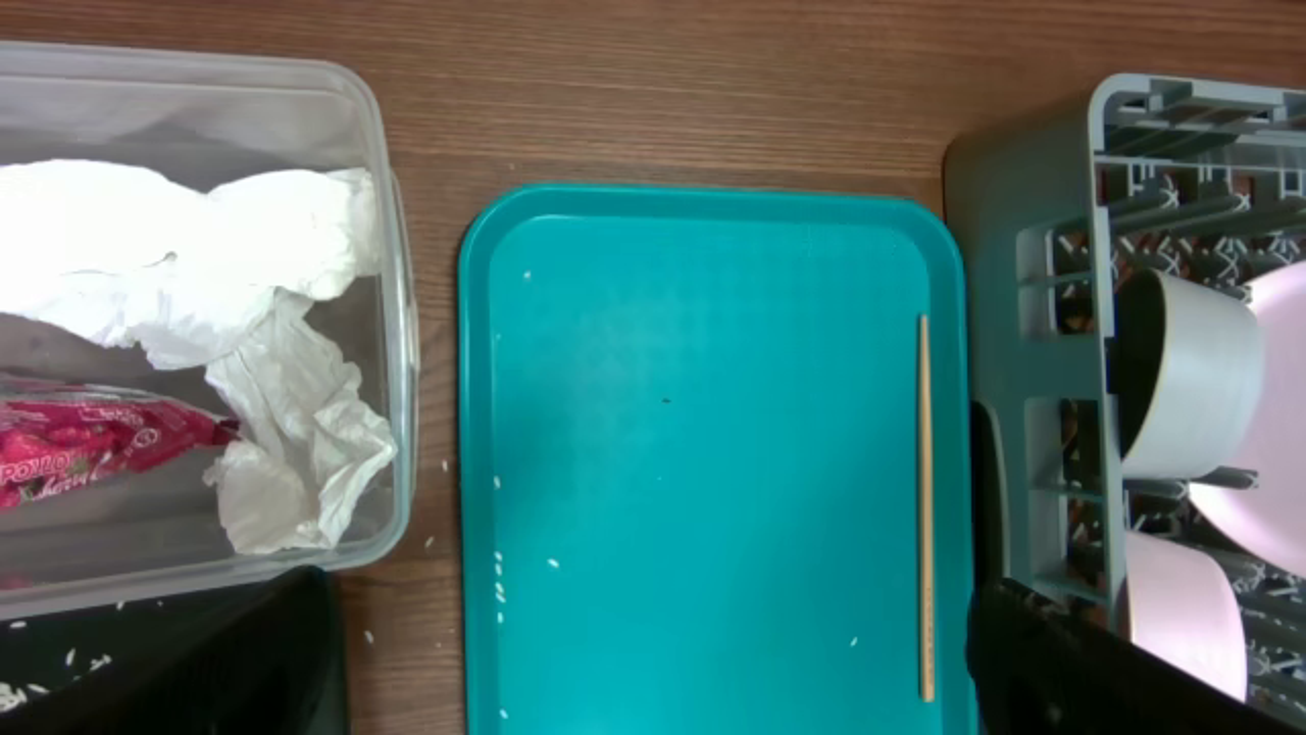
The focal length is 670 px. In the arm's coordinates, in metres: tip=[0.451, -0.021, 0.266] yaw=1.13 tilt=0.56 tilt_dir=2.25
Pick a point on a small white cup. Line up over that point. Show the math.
Small white cup: pixel (1186, 356)
Going straight down, the gripper lands at: (517, 452)
Error right in the picture ≈ 0.308 m
Error up in the picture ≈ 0.052 m
Picture right, in the arm's axes = (cos(yaw), sin(yaw)) = (cos(1.13), sin(1.13)) = (0.427, 0.904)
Picture up, in the arm's axes = (-sin(yaw), cos(yaw)) = (-0.904, 0.427)
Move = error right × picture right + error up × picture up = 0.308 × (0.427, 0.904) + 0.052 × (-0.904, 0.427) = (0.085, 0.301) m
Goal = tip + move = (0.451, -0.021) + (0.085, 0.301) = (0.536, 0.280) m
Distance to move = √(0.085² + 0.301²) = 0.313 m
Lined up already (within 0.02 m)? 0.313 ≥ 0.02, so no
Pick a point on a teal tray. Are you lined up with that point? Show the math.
Teal tray: pixel (686, 370)
Going straight down, the gripper lands at: (517, 452)
Error right in the picture ≈ 0.095 m
Error up in the picture ≈ 0.046 m
Picture right, in the arm's axes = (cos(yaw), sin(yaw)) = (cos(1.13), sin(1.13)) = (0.427, 0.904)
Picture up, in the arm's axes = (-sin(yaw), cos(yaw)) = (-0.904, 0.427)
Move = error right × picture right + error up × picture up = 0.095 × (0.427, 0.904) + 0.046 × (-0.904, 0.427) = (-0.001, 0.106) m
Goal = tip + move = (0.451, -0.021) + (-0.001, 0.106) = (0.450, 0.085) m
Distance to move = √((-0.001)² + 0.106²) = 0.106 m
Lined up (within 0.02 m)? 0.106 ≥ 0.02, so no
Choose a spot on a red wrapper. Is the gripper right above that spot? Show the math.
Red wrapper: pixel (84, 431)
Going straight down, the gripper lands at: (517, 452)
Error right in the picture ≈ -0.162 m
Error up in the picture ≈ 0.015 m
Picture right, in the arm's axes = (cos(yaw), sin(yaw)) = (cos(1.13), sin(1.13)) = (0.427, 0.904)
Picture up, in the arm's axes = (-sin(yaw), cos(yaw)) = (-0.904, 0.427)
Move = error right × picture right + error up × picture up = -0.162 × (0.427, 0.904) + 0.015 × (-0.904, 0.427) = (-0.083, -0.140) m
Goal = tip + move = (0.451, -0.021) + (-0.083, -0.140) = (0.368, -0.161) m
Distance to move = √((-0.083)² + (-0.140)²) = 0.163 m
Lined up (within 0.02 m)? 0.163 ≥ 0.02, so no
